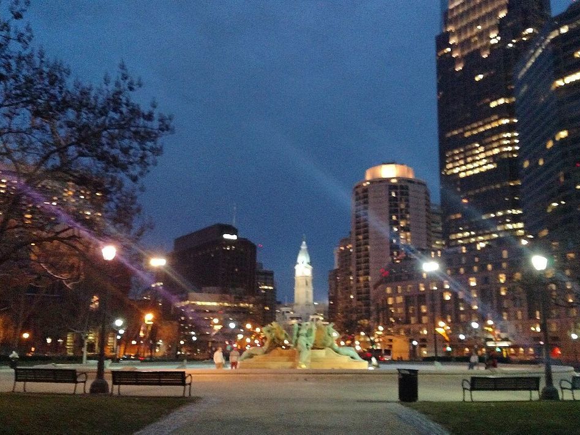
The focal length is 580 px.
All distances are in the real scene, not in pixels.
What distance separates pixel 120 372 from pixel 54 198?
24.2 ft

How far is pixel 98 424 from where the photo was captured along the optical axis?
13.8 metres

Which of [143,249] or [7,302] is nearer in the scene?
[143,249]

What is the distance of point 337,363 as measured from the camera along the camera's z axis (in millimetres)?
44333

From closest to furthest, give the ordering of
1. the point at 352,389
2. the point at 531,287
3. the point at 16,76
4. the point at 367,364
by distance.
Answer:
the point at 16,76 → the point at 352,389 → the point at 531,287 → the point at 367,364

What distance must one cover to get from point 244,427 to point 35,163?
13731 mm

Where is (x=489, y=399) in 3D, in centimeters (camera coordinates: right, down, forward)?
(750, 684, 2178)

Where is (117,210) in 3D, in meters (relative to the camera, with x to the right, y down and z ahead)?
(-6.57, -0.27, 22.43)

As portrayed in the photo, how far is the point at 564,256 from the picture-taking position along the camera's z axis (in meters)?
64.0

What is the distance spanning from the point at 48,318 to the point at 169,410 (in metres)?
68.9

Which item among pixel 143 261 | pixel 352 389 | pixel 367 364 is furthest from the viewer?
pixel 367 364

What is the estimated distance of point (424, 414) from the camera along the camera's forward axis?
53.0 ft

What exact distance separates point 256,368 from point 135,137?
85.6 feet

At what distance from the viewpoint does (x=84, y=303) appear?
61.1m

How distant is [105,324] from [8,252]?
179 inches

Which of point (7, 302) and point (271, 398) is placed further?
point (7, 302)

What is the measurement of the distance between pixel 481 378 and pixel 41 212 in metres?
17.6

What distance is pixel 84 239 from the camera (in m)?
27.0

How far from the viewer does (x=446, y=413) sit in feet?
52.5

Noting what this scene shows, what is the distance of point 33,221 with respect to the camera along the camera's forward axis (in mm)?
23059

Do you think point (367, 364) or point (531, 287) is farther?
point (367, 364)

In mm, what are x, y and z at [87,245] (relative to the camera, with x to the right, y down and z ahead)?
(-8224, 1157, 23859)

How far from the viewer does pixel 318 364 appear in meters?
43.9
